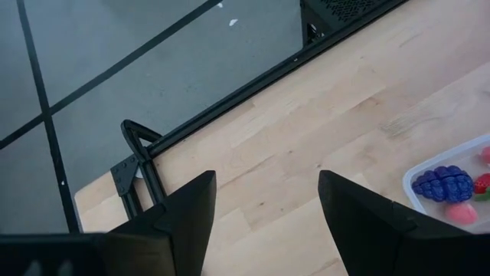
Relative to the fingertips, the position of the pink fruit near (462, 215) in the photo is lower.
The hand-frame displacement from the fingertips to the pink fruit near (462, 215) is 26.7 cm right, 14.3 cm down and 16.9 cm forward.
